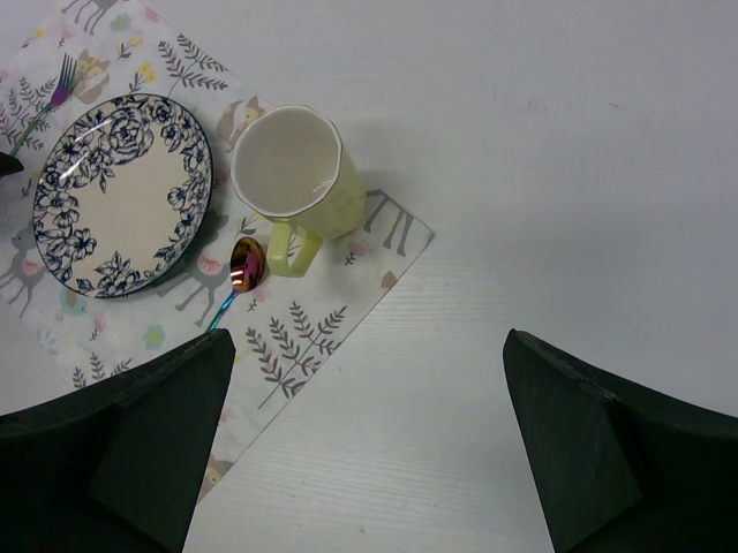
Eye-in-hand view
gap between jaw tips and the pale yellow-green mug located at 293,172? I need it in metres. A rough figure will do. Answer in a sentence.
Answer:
Distance from the claw tips to the pale yellow-green mug located at 293,172 is estimated at 0.24 m.
